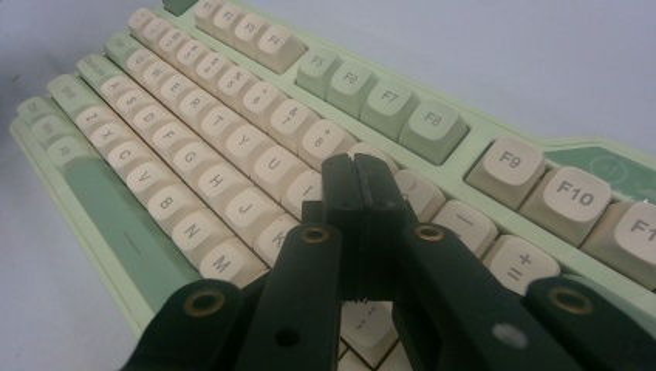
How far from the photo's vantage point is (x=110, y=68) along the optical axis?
18.3 centimetres

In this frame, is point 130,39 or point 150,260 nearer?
point 150,260

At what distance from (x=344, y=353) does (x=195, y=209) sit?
7.4 cm

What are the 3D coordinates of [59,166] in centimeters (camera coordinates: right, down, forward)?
(-12.2, -0.9, 15.2)

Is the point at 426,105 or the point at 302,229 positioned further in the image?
the point at 426,105

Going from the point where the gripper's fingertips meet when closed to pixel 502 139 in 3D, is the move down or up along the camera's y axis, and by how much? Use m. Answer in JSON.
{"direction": "up", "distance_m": 0.021}

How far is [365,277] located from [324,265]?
0.067 ft

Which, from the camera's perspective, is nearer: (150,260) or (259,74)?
(150,260)

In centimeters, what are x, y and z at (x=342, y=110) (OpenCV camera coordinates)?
(0.6, -3.1, 13.8)

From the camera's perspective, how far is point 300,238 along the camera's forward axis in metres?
0.07

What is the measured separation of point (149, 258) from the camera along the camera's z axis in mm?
120

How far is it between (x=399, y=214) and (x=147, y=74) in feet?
0.52

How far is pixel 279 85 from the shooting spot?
0.499 feet

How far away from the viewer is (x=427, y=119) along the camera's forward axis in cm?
11.6

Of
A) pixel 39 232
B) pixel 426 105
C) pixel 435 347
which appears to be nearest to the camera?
pixel 435 347

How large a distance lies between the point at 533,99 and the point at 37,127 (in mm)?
245

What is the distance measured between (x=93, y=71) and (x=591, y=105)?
252 millimetres

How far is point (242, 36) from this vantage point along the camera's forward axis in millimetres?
163

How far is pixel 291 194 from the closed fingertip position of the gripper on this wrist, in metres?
0.02

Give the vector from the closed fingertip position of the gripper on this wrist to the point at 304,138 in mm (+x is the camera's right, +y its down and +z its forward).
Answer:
(-18, -24, 14)

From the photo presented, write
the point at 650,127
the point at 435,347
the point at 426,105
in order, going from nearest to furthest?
the point at 435,347 → the point at 426,105 → the point at 650,127

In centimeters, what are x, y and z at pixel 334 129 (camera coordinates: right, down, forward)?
(0.3, -2.1, 12.4)

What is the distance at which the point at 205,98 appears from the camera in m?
0.15

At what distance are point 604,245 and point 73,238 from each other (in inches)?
8.42

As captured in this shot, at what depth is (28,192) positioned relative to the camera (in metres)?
0.19

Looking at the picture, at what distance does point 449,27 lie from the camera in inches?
7.71

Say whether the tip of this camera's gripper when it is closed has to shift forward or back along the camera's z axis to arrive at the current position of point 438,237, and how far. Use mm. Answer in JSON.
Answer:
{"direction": "back", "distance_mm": 40}
